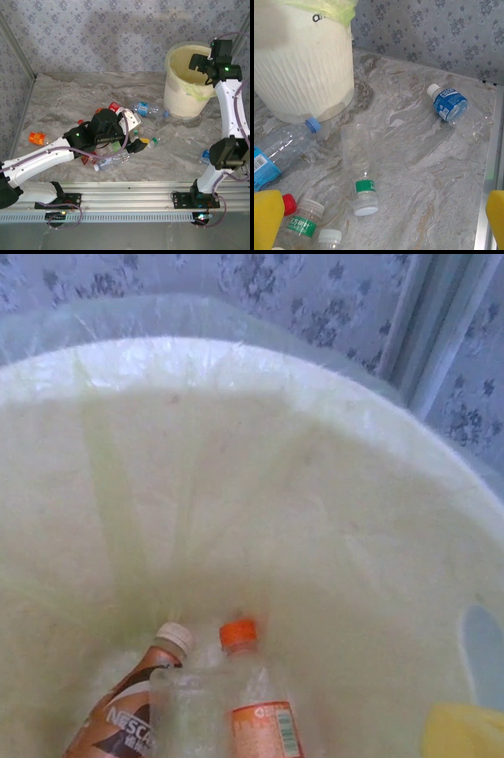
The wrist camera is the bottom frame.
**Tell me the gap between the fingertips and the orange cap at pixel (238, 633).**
31.4 centimeters

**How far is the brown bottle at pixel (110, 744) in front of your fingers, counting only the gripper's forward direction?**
18.1 centimeters

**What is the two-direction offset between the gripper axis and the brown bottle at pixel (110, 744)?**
5.1 centimeters left and 20.2 centimeters down

